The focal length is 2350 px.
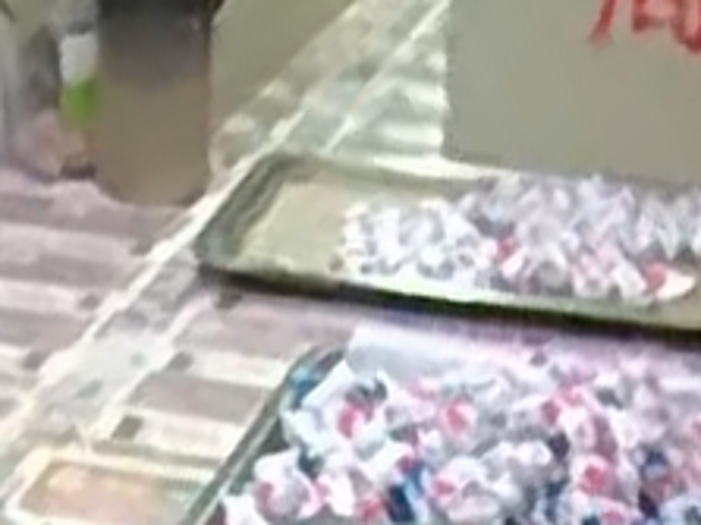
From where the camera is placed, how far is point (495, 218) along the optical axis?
1540mm

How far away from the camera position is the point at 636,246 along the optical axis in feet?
4.96

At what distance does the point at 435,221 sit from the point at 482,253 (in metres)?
0.06

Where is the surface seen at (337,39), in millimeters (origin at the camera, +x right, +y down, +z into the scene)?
(-10, -189, 2009)

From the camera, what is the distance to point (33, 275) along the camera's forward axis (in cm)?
146.4

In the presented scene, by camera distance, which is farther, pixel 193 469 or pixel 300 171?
pixel 300 171

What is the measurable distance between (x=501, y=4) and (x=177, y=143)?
0.794ft

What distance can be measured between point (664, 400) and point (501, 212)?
0.35 m

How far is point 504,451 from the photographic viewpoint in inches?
44.12

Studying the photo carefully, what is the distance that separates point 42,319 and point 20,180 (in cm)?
21.1

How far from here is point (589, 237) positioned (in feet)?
4.97

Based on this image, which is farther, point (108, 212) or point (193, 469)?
point (108, 212)

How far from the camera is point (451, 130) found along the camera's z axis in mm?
1650

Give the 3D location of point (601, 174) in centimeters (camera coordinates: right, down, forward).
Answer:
(17.3, -6.1, 161.7)

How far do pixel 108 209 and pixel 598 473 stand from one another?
0.52 m

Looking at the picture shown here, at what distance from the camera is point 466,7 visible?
1631 mm

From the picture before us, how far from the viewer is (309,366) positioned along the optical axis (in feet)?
4.29

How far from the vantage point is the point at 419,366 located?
1.28 meters

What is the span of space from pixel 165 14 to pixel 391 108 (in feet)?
0.85

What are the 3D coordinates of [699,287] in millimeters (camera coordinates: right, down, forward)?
(217, 16, 1454)
